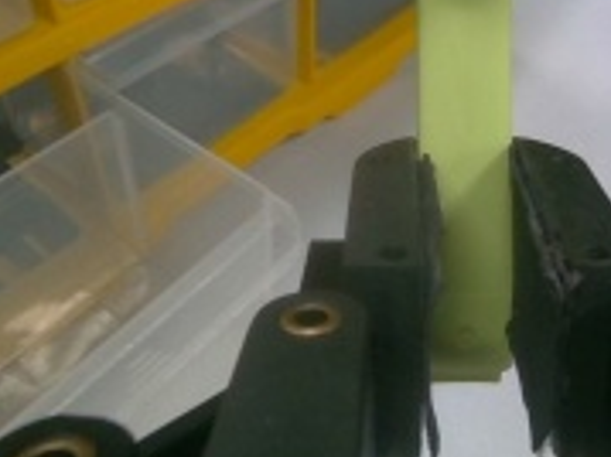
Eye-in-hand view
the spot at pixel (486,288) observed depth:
8.9 centimetres.
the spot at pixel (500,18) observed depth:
8.3 centimetres.
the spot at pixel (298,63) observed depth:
36.2 centimetres.
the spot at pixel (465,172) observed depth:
8.8 centimetres.
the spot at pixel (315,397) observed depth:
6.3 centimetres.
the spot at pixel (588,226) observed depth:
7.8 centimetres.
